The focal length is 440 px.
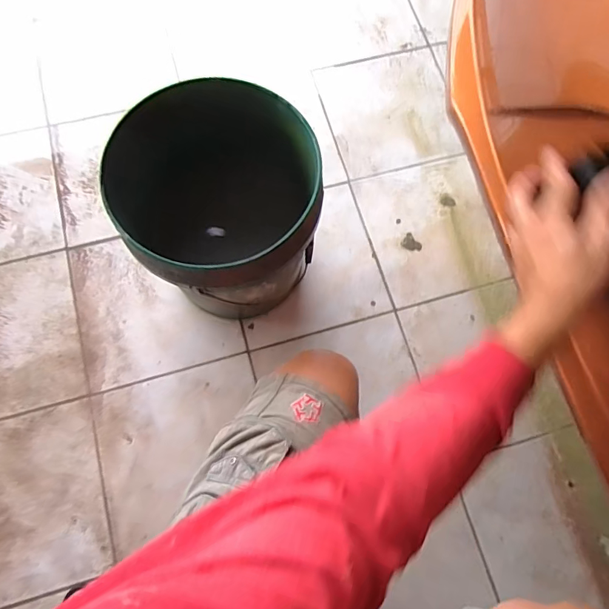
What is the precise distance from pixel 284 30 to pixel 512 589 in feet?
4.179

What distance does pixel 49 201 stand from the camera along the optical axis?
941mm

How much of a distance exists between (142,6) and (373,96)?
0.605 metres

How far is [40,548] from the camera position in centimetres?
75.5

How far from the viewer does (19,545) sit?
2.461 ft

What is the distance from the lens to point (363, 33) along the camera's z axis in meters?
1.080

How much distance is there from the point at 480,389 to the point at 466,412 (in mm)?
21

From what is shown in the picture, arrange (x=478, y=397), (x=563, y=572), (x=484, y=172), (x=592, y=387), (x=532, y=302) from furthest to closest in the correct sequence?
1. (x=563, y=572)
2. (x=484, y=172)
3. (x=592, y=387)
4. (x=532, y=302)
5. (x=478, y=397)

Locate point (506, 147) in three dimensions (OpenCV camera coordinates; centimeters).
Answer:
(24.8, -19.3, 53.7)

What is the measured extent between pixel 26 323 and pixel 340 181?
699 millimetres

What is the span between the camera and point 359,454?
0.336 meters

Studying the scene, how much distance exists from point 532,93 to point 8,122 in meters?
1.287

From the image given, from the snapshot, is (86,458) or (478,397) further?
(86,458)

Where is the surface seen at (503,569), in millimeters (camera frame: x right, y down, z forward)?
(342, 456, 753)

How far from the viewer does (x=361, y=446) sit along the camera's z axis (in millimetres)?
339

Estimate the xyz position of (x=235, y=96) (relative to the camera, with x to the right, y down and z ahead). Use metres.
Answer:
(-0.107, -0.323, 0.681)

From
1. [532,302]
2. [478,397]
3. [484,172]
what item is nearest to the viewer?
[478,397]

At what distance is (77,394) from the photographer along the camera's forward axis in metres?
0.816

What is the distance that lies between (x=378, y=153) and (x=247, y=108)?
0.380m

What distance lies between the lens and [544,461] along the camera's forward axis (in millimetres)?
799

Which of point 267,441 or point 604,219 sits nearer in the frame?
point 604,219

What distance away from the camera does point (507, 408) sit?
1.133 feet

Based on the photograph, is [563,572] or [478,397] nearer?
[478,397]
